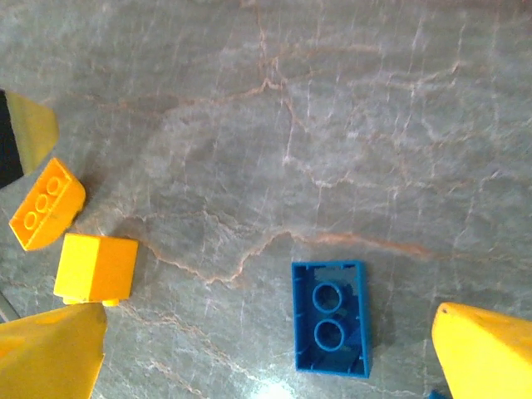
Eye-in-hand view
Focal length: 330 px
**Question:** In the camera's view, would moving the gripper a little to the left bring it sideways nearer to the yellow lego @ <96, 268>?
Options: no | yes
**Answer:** yes

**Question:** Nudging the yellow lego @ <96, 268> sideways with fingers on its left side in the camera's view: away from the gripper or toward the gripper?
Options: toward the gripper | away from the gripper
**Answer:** toward the gripper

